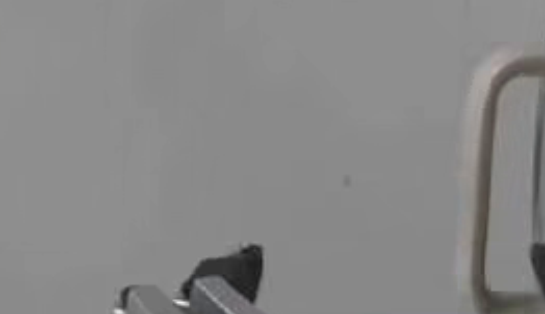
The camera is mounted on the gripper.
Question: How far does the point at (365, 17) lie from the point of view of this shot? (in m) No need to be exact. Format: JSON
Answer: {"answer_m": 0.50}

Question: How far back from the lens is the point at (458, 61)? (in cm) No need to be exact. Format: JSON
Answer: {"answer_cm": 50}

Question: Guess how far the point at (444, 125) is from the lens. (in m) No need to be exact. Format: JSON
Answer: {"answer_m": 0.51}

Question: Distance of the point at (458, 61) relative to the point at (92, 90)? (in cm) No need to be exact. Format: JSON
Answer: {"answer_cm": 28}

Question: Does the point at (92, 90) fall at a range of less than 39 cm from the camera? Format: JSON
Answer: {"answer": false}

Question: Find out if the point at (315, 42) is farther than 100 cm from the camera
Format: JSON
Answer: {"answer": false}

